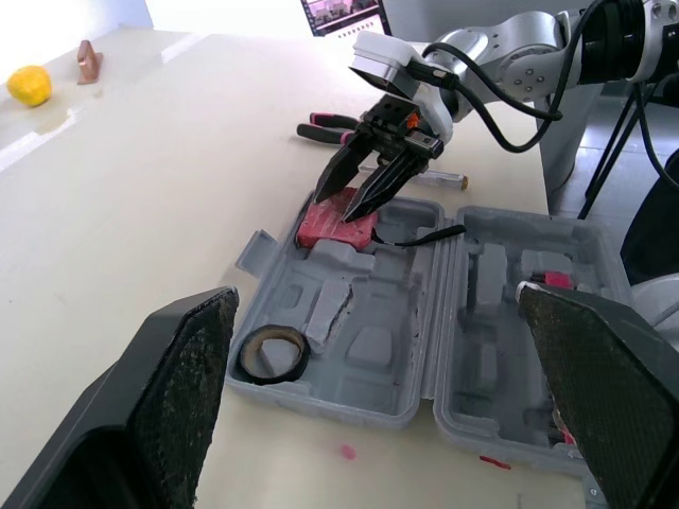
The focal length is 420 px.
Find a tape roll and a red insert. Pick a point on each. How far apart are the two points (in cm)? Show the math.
Tape roll: at (250, 350), depth ≈ 25.4 cm
Red insert: at (321, 223), depth ≈ 33.5 cm
Difference in the image plane ≈ 9.2 cm
Depth difference = 33.5 − 25.4 = 8.1 cm
Total distance = √(difference in the image plane² + depth difference²) = √(9.2² + 8.1²) = 12.3 cm
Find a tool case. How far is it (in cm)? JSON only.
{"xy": [428, 326], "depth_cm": 25.2}
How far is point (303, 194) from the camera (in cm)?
38.4
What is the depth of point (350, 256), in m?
0.311
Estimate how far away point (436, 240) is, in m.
0.315
